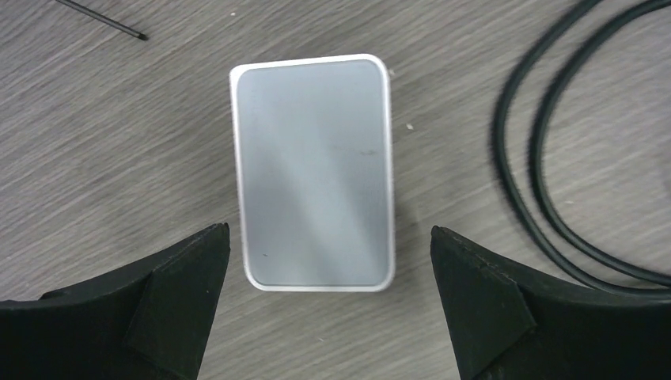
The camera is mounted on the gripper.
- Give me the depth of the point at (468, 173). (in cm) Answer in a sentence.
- The camera sees the point at (468, 173) at a depth of 16.3 centimeters.
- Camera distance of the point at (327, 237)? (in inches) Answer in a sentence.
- The depth of the point at (327, 237) is 6.0 inches.
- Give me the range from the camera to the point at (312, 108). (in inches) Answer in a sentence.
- The point at (312, 108) is at a depth of 5.8 inches.
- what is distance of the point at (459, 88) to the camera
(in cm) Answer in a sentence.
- In this image, the depth of the point at (459, 88) is roughly 15.9 centimeters.
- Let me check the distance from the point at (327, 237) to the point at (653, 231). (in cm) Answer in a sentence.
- The real-world distance between the point at (327, 237) and the point at (653, 231) is approximately 14.9 centimeters.
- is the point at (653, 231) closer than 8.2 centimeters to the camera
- no
